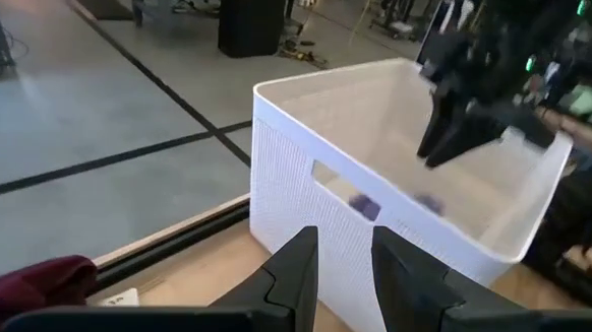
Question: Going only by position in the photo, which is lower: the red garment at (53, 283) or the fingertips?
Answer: The red garment at (53, 283) is lower in the photo.

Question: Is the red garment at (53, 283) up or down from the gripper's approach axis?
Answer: Shift down.

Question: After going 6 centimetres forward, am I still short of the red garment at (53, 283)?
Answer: Yes.

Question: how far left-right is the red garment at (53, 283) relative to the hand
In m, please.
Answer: Close to 0.238 metres to the left.

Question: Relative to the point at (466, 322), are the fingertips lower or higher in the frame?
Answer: In the frame, the fingertips appear higher than the point at (466, 322).

